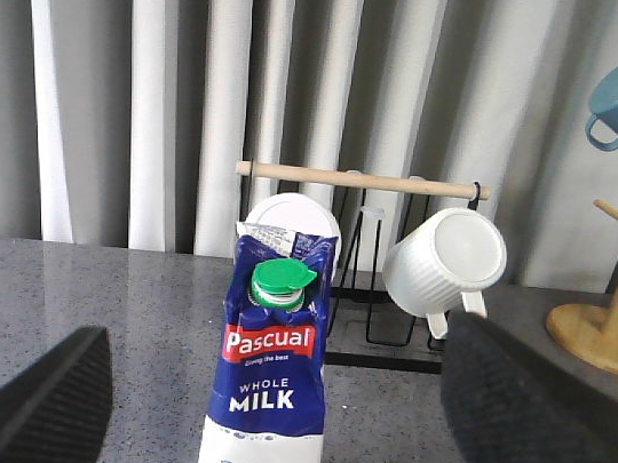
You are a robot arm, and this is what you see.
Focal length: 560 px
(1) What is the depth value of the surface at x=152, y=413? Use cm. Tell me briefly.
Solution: Close to 46.3cm.
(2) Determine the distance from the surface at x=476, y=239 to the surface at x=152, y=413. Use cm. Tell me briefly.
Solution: Close to 30.9cm.
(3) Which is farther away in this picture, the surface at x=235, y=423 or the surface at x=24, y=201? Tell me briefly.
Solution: The surface at x=24, y=201, by depth.
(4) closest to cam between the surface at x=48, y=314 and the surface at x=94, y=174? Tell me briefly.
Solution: Should be the surface at x=48, y=314.
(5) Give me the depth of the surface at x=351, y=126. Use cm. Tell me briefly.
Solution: Around 68.2cm.
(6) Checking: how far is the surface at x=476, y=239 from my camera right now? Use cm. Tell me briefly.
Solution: Depth: 49.4cm.
